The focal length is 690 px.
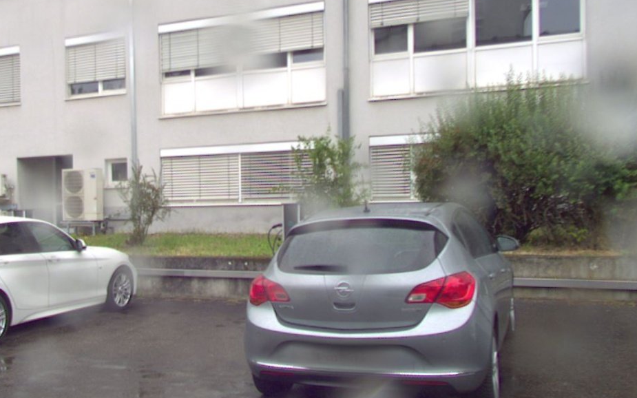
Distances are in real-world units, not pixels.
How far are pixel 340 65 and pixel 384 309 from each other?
11.8 meters

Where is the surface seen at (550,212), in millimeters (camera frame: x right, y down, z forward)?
(3126, 187, 10311)

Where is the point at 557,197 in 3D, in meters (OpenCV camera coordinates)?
(3.22, -0.01, 10.36)

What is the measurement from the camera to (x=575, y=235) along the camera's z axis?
1230 centimetres

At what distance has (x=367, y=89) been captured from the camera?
618 inches

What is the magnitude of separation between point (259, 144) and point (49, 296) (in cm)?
889

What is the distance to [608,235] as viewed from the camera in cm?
1023

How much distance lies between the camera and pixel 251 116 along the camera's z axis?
1638cm

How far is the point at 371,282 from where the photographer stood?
464 centimetres

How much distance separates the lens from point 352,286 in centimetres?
464

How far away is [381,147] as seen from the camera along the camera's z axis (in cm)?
1585

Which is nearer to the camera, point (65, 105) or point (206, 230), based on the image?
point (206, 230)

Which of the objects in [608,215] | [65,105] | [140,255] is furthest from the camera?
[65,105]

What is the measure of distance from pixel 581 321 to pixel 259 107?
9734 mm

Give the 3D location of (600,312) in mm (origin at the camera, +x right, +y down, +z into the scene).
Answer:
(3151, 1278, 8633)

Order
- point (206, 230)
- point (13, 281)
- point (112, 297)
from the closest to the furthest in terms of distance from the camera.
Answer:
point (13, 281) < point (112, 297) < point (206, 230)

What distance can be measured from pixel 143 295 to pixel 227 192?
5.92 meters

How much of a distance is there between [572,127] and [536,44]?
211 inches

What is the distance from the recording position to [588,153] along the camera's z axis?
9.92 m

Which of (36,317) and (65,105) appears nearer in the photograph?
(36,317)

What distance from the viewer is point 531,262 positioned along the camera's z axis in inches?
379

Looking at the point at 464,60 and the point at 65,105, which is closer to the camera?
the point at 464,60

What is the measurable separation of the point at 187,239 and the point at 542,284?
7764 mm
